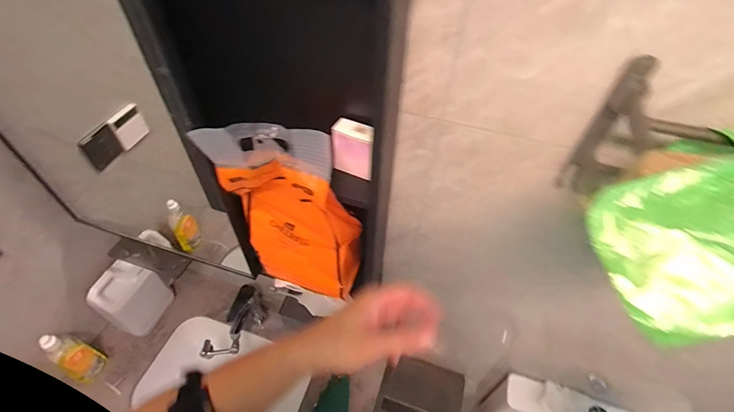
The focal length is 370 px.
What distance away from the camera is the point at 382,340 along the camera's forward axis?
32.4 cm

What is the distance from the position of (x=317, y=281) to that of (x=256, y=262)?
6.57 inches

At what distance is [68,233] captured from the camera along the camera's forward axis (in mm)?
838

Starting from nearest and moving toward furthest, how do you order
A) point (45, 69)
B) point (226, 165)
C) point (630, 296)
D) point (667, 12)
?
point (630, 296), point (667, 12), point (226, 165), point (45, 69)

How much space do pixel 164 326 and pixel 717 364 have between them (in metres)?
1.540

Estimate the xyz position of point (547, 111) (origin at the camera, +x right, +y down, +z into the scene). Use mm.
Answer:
(201, -105, 408)

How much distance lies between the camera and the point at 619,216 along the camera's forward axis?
0.834 feet

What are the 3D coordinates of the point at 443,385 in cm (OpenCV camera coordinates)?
(21.3, 50.2, 102.8)

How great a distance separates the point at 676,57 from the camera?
1.092 feet

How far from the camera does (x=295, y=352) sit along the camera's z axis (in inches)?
12.64

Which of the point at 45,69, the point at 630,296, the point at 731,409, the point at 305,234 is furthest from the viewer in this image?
the point at 731,409

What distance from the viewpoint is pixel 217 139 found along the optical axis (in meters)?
0.429

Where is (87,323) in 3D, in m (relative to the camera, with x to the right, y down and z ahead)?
(-0.761, 0.321, 1.002)

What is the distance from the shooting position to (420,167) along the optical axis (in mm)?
526

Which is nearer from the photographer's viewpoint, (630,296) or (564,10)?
(630,296)

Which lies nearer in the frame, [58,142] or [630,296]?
[630,296]

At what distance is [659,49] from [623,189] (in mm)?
174

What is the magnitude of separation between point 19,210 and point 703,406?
65.71 inches

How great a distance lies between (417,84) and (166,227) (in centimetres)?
101.2

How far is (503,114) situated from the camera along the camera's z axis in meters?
0.428

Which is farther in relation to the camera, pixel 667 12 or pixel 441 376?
pixel 441 376

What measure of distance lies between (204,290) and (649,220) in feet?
3.705

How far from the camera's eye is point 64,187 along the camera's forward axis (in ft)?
2.806
